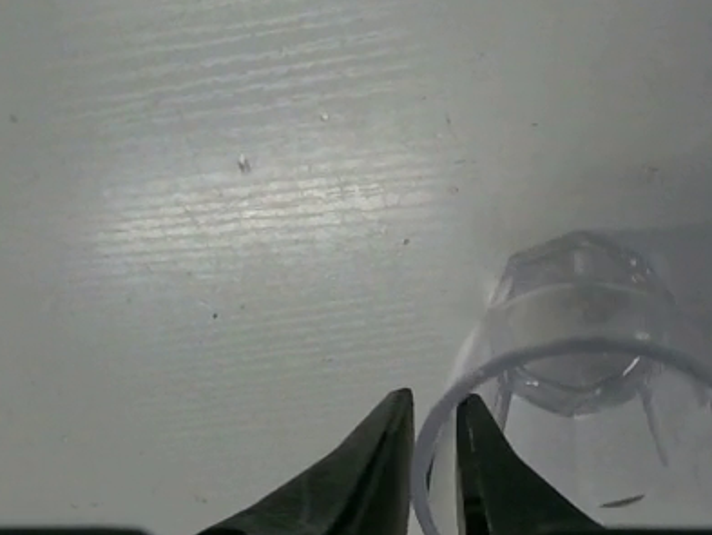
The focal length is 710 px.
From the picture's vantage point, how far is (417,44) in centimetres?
16.4

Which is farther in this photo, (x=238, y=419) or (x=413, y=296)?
(x=238, y=419)

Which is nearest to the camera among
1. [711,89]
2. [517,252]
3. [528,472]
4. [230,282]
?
[528,472]

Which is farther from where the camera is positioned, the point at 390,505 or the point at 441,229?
the point at 441,229

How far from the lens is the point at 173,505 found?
24.1 cm

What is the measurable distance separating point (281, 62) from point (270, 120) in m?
0.014

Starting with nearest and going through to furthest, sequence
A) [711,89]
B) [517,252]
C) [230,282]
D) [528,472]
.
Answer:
1. [528,472]
2. [711,89]
3. [517,252]
4. [230,282]

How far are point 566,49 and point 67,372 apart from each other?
171 millimetres

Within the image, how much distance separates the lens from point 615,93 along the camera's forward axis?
0.157m

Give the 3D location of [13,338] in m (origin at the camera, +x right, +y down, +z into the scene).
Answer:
(-0.101, 0.022, 0.227)

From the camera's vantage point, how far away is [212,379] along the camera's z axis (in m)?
0.216

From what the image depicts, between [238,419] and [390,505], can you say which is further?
[238,419]

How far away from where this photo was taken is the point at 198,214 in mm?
195

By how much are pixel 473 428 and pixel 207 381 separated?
11.8 centimetres

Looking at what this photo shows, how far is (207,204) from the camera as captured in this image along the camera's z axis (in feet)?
0.634

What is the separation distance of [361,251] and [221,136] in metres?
0.044

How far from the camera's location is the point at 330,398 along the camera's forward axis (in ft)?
0.685

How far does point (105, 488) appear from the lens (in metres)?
0.245

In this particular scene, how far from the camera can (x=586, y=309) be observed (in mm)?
171

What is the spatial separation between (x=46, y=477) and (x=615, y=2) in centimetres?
22.6

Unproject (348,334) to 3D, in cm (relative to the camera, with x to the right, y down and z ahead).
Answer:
(-0.2, 1.9, 19.8)

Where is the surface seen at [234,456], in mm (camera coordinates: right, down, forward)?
(-38, 59, 226)

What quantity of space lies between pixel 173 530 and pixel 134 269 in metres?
0.097
